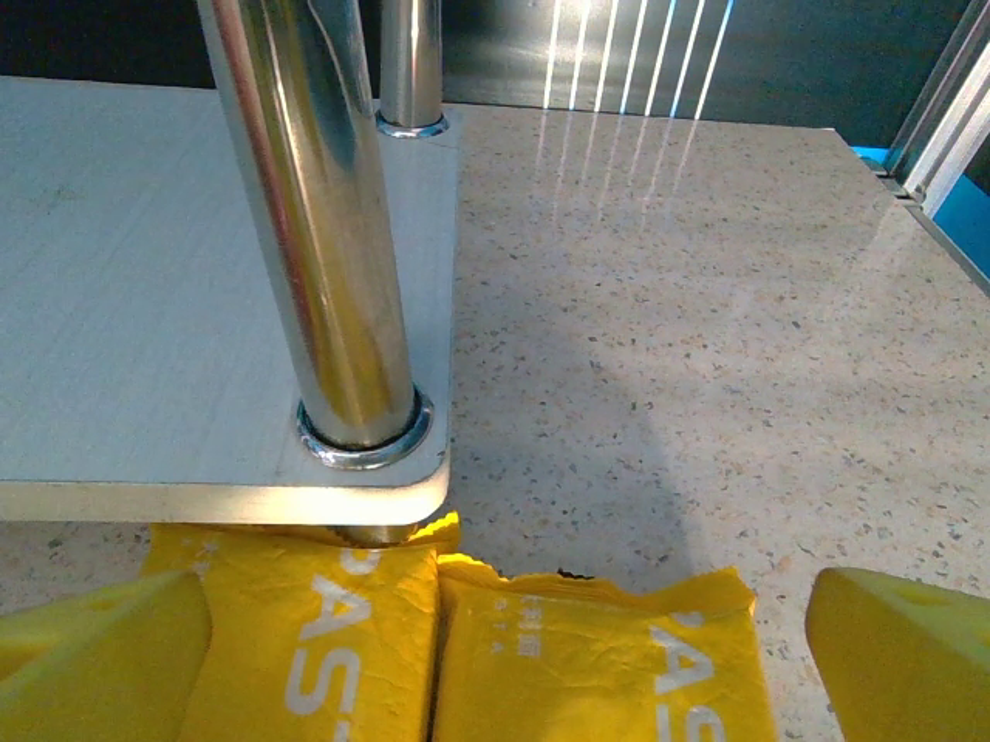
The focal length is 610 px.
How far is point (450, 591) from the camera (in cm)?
15.9
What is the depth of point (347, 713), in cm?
12.8
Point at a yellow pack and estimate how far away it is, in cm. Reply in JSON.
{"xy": [551, 657], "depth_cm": 14.1}
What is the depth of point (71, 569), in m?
0.18
